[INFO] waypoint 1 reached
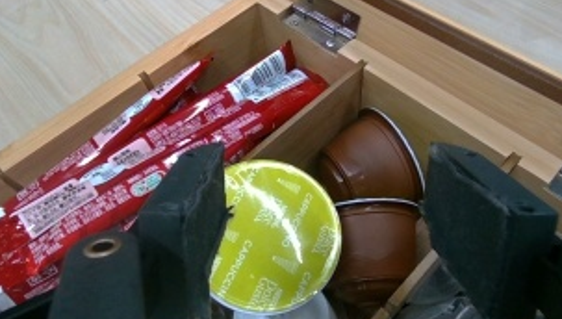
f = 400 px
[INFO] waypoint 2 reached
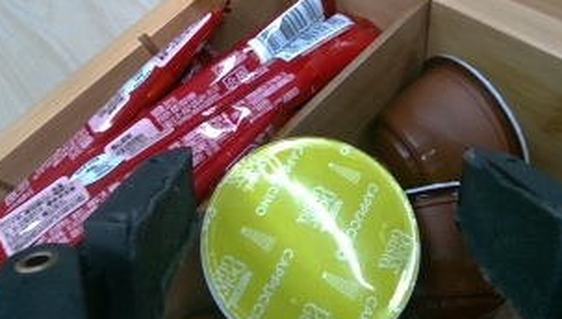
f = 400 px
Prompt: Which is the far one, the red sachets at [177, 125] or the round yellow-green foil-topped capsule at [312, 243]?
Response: The red sachets.

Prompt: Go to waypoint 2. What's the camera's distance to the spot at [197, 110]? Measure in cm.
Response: Approx. 12.6 centimetres.

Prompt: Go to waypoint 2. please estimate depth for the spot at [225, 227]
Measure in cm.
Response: Approx. 10.0 centimetres.

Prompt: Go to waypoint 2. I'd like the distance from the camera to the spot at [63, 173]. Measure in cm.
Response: Approx. 12.7 centimetres.

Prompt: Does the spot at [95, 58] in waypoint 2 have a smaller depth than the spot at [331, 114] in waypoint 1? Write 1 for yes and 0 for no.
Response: 1

